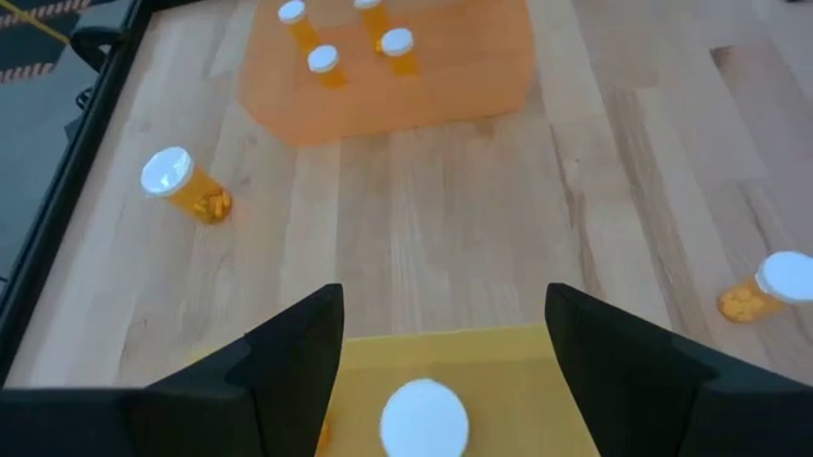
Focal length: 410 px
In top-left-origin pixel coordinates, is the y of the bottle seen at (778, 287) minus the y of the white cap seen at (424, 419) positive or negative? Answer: negative
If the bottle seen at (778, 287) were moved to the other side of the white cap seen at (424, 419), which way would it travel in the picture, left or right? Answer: left
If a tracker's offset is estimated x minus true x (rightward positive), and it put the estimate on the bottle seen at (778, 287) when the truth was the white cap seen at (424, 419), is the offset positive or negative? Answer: positive
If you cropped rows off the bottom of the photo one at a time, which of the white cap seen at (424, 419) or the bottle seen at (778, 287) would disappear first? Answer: the white cap
